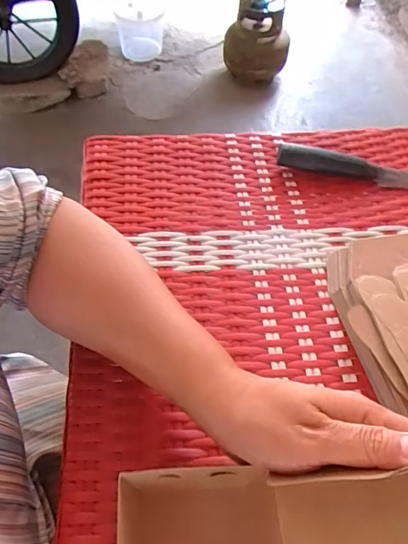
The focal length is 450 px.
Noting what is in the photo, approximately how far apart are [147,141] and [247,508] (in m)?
0.378

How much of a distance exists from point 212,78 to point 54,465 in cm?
157.8

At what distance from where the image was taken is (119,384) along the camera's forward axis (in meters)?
0.359

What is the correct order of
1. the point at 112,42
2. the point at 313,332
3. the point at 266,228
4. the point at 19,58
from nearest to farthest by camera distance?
the point at 313,332 < the point at 266,228 < the point at 19,58 < the point at 112,42

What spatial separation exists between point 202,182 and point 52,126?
1426mm

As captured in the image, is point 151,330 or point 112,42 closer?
point 151,330

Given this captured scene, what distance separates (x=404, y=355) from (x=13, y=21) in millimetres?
1586

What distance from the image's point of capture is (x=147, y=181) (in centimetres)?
47.5

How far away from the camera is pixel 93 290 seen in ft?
1.059

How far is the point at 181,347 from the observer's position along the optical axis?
29.1 cm

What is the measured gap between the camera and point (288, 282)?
1.396ft

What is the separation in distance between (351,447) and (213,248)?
0.242m

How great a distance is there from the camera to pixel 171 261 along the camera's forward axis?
42.7 centimetres

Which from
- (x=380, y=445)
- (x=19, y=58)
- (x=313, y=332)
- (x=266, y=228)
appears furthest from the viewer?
(x=19, y=58)

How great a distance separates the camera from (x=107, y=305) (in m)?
0.318

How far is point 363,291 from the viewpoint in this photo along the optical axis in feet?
1.277

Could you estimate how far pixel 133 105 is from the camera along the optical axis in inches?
67.42

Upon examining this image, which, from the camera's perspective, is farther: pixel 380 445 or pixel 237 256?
pixel 237 256

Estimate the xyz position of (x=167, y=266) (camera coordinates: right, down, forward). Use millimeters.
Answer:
(-34, -5, 422)

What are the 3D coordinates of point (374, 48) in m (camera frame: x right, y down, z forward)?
(0.752, -0.987, 1.983)

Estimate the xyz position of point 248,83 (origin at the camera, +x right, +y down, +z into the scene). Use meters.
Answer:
(0.176, -0.746, 1.753)

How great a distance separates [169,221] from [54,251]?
144 mm

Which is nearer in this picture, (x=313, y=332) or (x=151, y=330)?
(x=151, y=330)
